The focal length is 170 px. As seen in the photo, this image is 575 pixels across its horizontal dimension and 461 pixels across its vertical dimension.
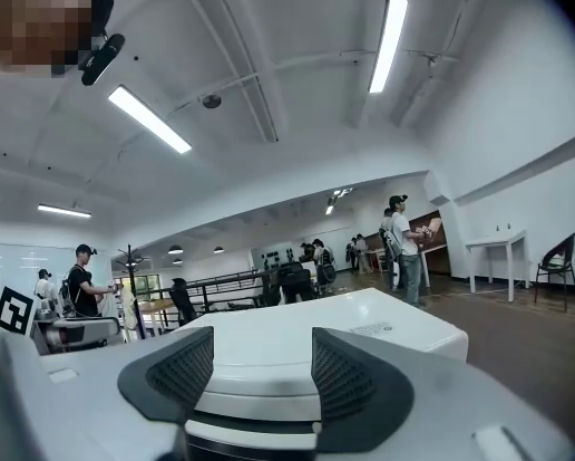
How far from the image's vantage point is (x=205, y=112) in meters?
2.19

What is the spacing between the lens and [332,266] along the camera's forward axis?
4.44 metres

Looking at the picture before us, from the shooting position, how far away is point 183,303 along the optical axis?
7.182 ft

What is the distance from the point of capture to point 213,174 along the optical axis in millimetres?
3207

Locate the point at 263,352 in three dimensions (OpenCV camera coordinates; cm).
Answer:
(-2.5, 14.4, 16.9)

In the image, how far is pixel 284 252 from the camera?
4742 millimetres

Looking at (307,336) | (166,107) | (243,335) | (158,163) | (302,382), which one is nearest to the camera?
(302,382)

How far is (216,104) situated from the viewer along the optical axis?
1.47 meters

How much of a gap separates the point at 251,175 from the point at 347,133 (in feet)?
6.67

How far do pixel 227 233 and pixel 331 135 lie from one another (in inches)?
151.96

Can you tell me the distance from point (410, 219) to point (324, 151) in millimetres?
2951

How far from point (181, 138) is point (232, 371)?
2.40m

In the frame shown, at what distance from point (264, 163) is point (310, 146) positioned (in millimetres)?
920

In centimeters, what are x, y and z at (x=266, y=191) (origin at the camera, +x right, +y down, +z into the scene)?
(-36.9, -72.1, 304.9)

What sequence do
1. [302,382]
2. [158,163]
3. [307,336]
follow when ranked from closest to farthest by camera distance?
[302,382]
[307,336]
[158,163]

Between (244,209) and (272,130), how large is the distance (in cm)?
152.6

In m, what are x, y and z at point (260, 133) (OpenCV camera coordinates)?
(-0.482, -1.890, 3.027)

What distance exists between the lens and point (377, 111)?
272.4cm

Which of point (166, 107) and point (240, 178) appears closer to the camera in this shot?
point (166, 107)

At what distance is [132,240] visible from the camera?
10.715 feet

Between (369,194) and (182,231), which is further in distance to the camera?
(369,194)

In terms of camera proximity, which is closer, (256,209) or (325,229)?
(256,209)

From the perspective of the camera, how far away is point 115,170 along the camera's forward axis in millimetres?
2365
